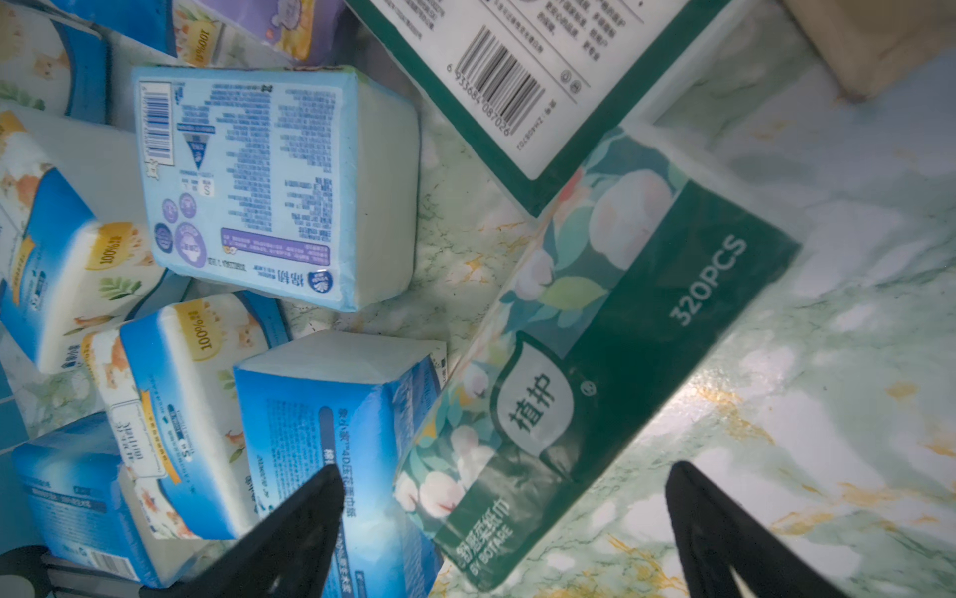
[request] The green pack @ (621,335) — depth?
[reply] It's 8.7 cm away.
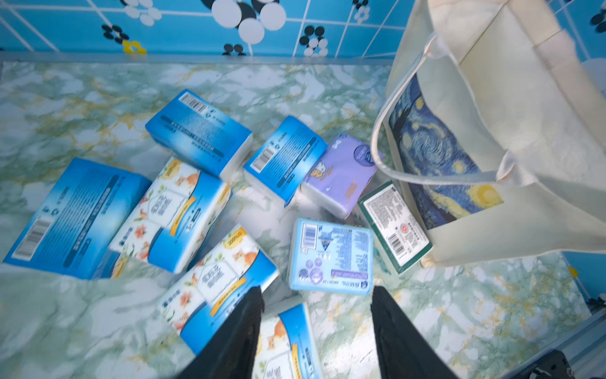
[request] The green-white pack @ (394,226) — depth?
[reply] It's 39.1 cm away.
